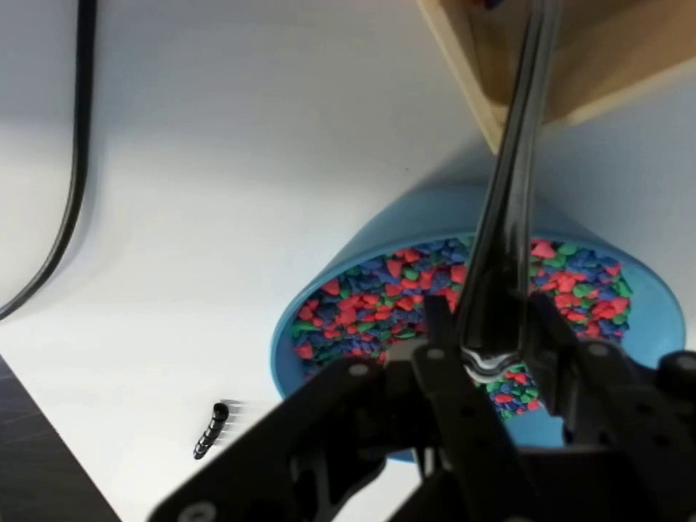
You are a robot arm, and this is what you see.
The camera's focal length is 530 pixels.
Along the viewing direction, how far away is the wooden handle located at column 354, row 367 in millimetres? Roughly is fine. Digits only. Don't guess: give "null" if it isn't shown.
null

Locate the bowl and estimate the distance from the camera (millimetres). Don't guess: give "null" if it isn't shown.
column 659, row 326, 212mm

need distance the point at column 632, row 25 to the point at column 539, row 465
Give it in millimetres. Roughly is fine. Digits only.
147

